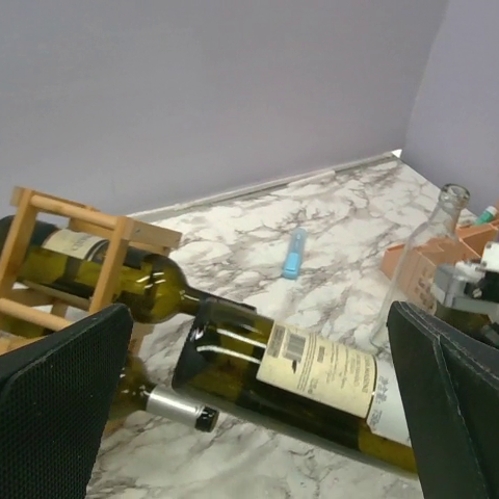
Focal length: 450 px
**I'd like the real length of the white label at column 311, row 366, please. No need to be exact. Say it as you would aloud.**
Eight centimetres

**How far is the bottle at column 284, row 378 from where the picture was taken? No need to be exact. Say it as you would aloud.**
Twenty-nine centimetres

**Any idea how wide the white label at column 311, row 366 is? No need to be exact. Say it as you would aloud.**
Four centimetres

